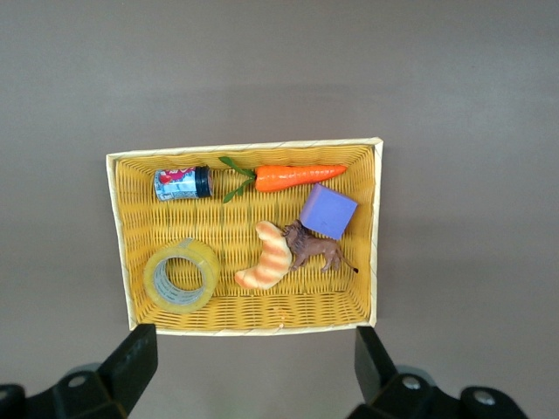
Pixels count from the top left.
After giving the photo a quarter turn to the right, is the gripper below or above the tape?
A: above
B: below
B
Pick false or true: the croissant is to the left of the tape.
A: true
B: false
B
